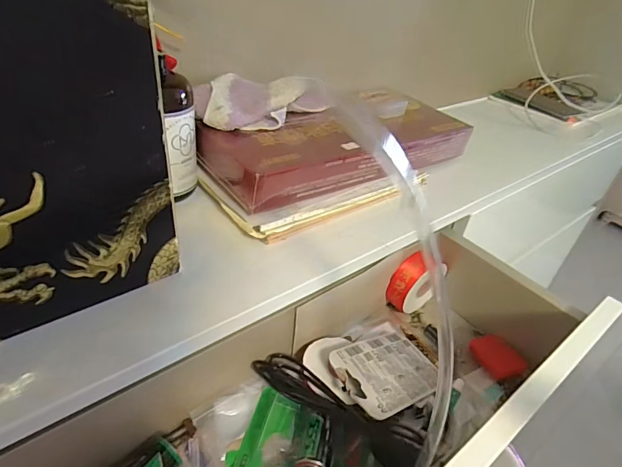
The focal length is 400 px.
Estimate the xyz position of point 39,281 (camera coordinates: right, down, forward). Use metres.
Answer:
(-0.186, 0.033, 0.275)

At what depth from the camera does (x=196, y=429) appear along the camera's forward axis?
1.224ft

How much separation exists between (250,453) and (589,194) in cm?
98.8

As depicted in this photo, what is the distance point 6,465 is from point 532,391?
0.381 m

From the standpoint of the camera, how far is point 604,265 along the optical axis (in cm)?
213.2

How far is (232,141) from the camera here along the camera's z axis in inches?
16.91

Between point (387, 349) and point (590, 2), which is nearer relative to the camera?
point (387, 349)

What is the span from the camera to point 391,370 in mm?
409

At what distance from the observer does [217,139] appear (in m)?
0.430

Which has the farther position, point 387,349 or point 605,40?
point 605,40

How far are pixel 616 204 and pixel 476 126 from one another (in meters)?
1.710

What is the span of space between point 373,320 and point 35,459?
0.359 metres

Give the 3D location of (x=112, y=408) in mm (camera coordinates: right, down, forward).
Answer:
(-160, 141, 324)

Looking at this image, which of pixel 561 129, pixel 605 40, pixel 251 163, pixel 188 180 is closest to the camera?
pixel 251 163

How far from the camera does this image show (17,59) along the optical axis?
0.220 metres

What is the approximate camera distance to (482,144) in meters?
0.878

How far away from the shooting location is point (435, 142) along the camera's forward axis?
52.2 centimetres

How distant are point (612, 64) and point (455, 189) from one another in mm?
430

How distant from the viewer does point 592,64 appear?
906mm

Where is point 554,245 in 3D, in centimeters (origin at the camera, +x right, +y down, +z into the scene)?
(63.5, 3.2, 104.6)

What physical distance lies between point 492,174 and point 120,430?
0.845m

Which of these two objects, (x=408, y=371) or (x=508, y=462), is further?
(x=508, y=462)

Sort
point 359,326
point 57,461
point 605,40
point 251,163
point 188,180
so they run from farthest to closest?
point 605,40, point 359,326, point 188,180, point 251,163, point 57,461
